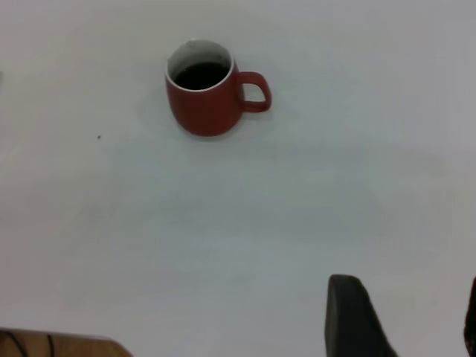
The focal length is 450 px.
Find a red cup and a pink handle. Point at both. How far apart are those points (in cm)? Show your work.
Red cup: at (209, 111), depth ≈ 52.3 cm
Pink handle: at (255, 78), depth ≈ 54.8 cm
Difference in the image plane ≈ 7.0 cm
Depth difference = 54.8 - 52.3 = 2.5 cm
Straight-line distance = √(difference in the image plane² + depth difference²) = √(7.0² + 2.5²) = 7.4 cm
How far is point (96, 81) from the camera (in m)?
0.620
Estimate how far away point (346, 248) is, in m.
0.489
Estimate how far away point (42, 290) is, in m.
0.484
